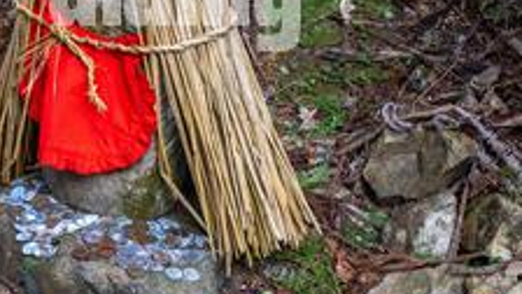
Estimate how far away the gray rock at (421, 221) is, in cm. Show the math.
Edges: (385, 226), (457, 226)
True span: about 14.3 cm
Span in the image = 457 - 385 = 72 px
Focal length: about 1240 px
Depth = focal length * true span / span in the image = 1240 * 14.3 / 72 = 246.3 cm
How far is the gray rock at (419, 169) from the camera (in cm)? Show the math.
Edges: (361, 172), (476, 155)
True span: about 23.7 cm
Span in the image = sqrt((476 - 361)^2 + (172 - 155)^2) = 116 px
Depth = focal length * true span / span in the image = 1240 * 23.7 / 116 = 253.3 cm
